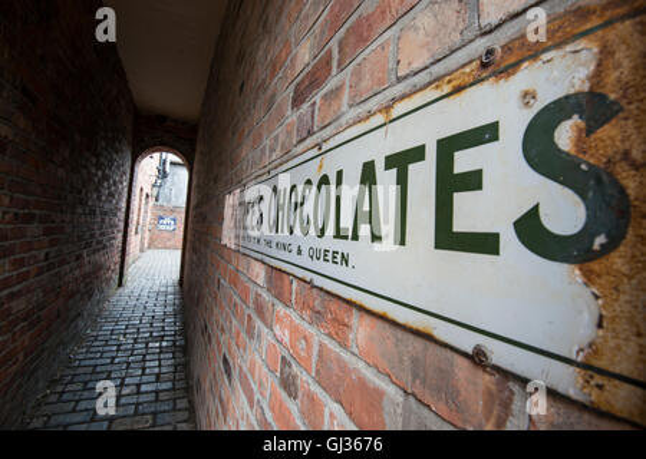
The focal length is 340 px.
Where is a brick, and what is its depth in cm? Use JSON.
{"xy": [437, 375], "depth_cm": 28.5}
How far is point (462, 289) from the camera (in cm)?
27.1
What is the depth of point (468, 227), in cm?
27.2
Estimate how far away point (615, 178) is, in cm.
23.3
